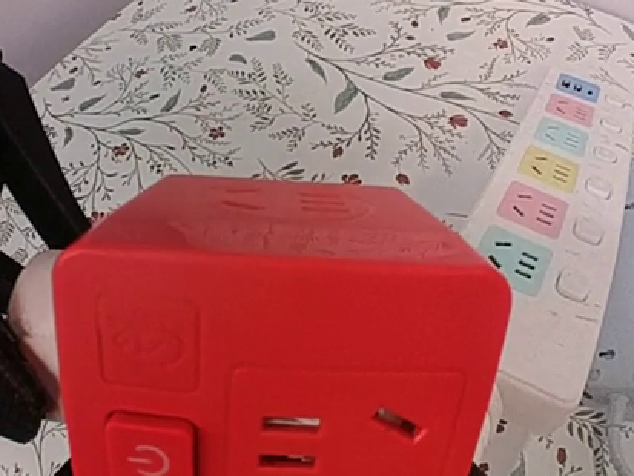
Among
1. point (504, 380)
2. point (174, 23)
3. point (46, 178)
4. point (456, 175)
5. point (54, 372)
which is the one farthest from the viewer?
point (174, 23)

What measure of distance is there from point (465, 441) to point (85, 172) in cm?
43.8

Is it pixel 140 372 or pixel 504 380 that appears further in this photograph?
pixel 504 380

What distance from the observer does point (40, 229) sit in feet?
0.36

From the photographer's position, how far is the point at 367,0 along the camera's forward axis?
509mm

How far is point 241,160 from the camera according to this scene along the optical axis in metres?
0.41

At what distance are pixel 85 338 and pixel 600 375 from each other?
0.29 meters

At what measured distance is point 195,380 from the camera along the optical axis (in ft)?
0.20

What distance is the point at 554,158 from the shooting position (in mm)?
278

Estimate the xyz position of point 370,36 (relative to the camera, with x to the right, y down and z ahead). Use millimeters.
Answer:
(54, -192, 477)

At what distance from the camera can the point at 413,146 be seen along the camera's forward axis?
1.309 feet

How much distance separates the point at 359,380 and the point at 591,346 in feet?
0.56

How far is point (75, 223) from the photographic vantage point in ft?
0.35

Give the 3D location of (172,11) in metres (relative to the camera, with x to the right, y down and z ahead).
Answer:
(-0.165, -0.263, 0.552)

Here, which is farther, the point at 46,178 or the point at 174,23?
the point at 174,23

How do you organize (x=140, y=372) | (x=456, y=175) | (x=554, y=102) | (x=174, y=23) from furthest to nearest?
(x=174, y=23) → (x=456, y=175) → (x=554, y=102) → (x=140, y=372)

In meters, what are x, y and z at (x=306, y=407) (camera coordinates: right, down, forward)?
(-0.001, 0.021, 0.063)

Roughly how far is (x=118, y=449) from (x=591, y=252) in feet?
0.75

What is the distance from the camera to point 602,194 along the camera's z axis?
0.26 meters

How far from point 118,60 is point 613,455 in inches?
22.13

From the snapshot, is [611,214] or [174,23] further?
[174,23]

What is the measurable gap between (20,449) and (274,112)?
335 mm

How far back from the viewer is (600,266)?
22.2cm
